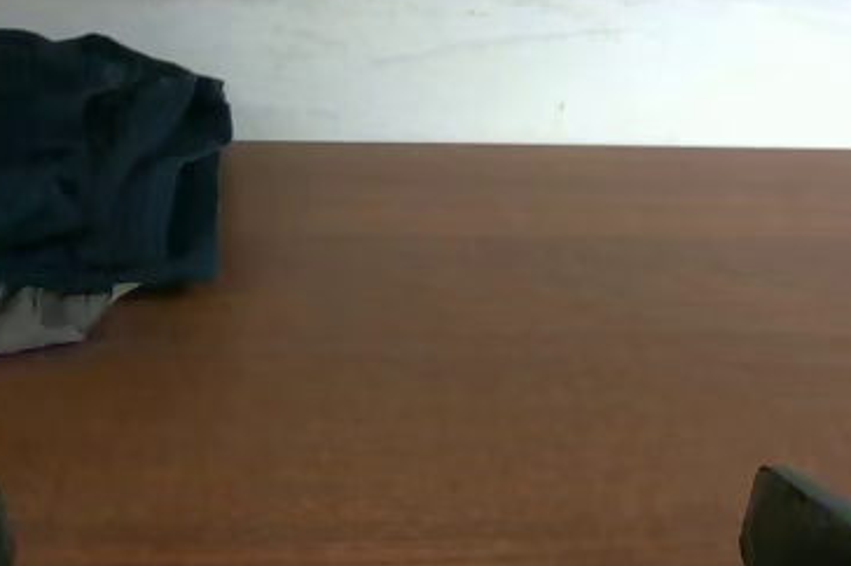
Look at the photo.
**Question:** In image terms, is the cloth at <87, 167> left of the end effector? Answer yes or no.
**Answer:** Yes.

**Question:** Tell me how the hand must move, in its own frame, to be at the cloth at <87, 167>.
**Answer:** 6.2 in left, 2.7 in down, 12.1 in forward.

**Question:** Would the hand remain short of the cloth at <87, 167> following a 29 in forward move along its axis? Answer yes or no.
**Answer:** No.

